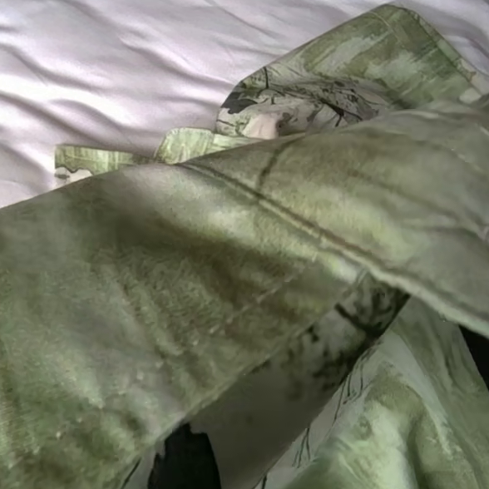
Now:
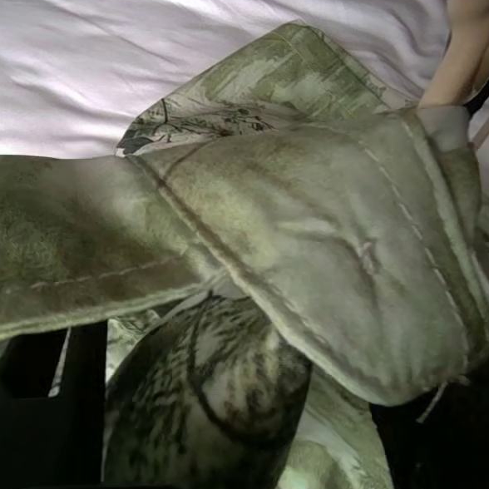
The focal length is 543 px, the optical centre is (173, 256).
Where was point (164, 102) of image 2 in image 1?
[265, 70]
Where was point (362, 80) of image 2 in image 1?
[453, 63]
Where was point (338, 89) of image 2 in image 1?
[429, 70]
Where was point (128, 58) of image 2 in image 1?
[229, 29]
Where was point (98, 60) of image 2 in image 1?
[201, 29]
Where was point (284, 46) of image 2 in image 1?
[380, 26]
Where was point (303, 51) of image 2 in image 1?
[399, 32]
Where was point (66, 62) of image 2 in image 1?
[172, 29]
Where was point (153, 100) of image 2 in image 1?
[253, 68]
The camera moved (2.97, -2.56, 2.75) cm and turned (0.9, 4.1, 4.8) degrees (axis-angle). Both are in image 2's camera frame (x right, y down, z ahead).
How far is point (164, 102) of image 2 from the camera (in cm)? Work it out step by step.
Same point in image 1: (265, 70)
Lens distortion: small
With the camera's turn undone = (265, 70) rotated by (-0.9, -4.1, -4.8) degrees = (210, 76)
Shift in x = 210 - 164 = 46 px
Pixels from centre = 210 - 173 = 37 px
Depth = (focal length * move right - pixels from centre * move ahead) / shift = (543 * 2.97 - 37 * 2.75) / 46 = (1612.71 - 101.75) / 46 = 1510.96 / 46 = 32.8 cm
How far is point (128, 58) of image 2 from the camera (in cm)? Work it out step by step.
Same point in image 1: (229, 29)
Lens distortion: small
With the camera's turn undone = (229, 29) rotated by (-0.9, -4.1, -4.8) degrees = (171, 38)
Shift in x = 171 - 128 = 43 px
Pixels from centre = 171 - 173 = -2 px
Depth = (focal length * move right - pixels from centre * move ahead) / shift = (543 * 2.97 - (-2) * 2.75) / 43 = (1612.71 - (-5.5)) / 43 = 1618.21 / 43 = 37.6 cm
